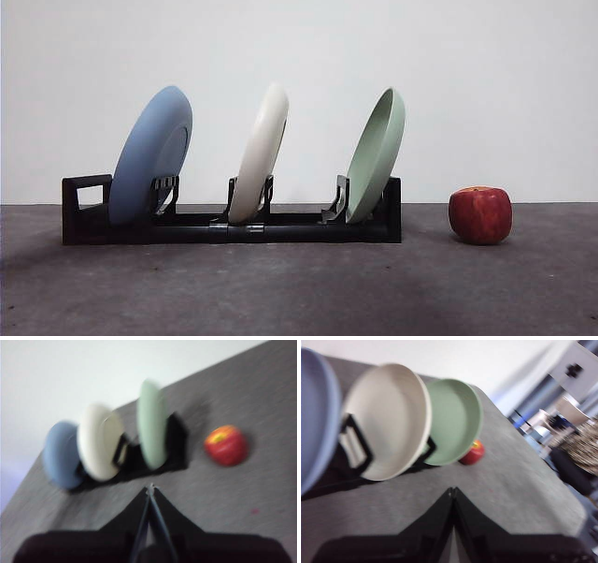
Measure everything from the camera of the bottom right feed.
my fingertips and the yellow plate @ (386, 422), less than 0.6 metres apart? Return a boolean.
True
